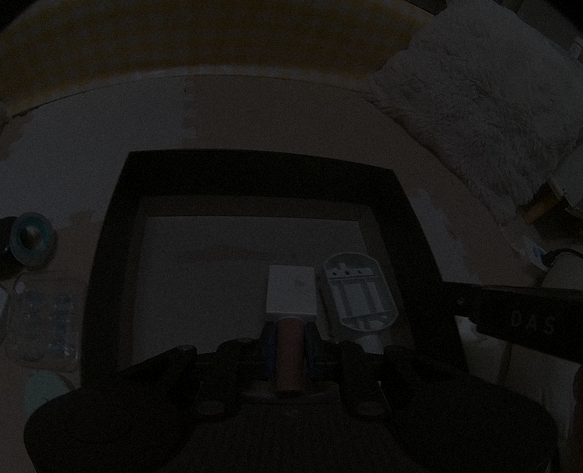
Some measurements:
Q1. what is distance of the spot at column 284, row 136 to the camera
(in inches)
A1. Looks like 11.8 inches.

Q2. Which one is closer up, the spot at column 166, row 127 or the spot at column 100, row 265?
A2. The spot at column 100, row 265 is closer to the camera.

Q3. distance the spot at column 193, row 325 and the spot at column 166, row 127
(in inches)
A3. Straight line: 9.4 inches.

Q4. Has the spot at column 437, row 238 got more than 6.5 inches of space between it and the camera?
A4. Yes

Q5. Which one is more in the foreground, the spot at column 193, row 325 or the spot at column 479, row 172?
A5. The spot at column 193, row 325 is the nearer one.

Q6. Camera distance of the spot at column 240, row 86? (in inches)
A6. That's 13.7 inches.

